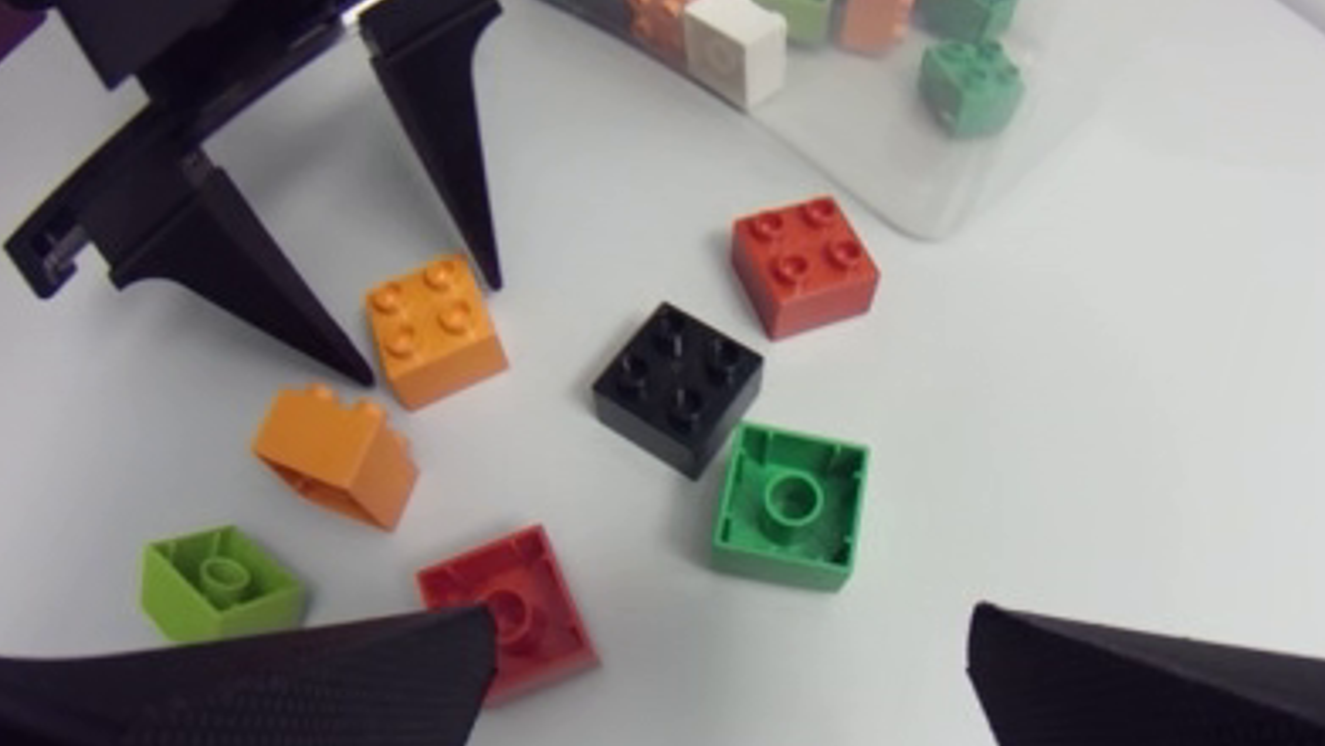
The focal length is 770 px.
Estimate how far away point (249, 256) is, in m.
0.157
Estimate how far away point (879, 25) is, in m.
0.181
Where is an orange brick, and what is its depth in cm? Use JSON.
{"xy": [438, 344], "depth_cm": 19.1}
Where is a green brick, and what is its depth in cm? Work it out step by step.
Position in the image: (791, 496)
Edges: (721, 494), (858, 522)
Span in the image = √((858 - 721)² + (522 - 494)²) = 140 px
Physical span ≈ 3.3 cm
Distance from the camera = focal length · physical span / span in the image = 770 · 3.3 / 140 = 18.1 cm
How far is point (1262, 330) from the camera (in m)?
0.234
